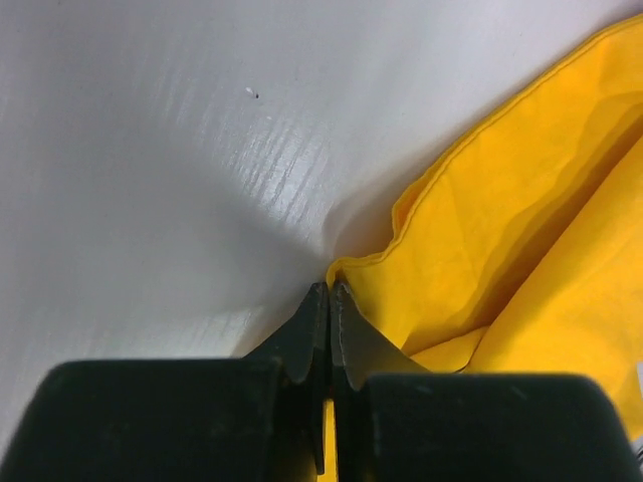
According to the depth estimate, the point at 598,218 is 163 millimetres from the camera.
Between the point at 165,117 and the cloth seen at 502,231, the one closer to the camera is the point at 165,117.
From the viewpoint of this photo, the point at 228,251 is 126 millimetres away.
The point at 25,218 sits 98 millimetres from the camera.
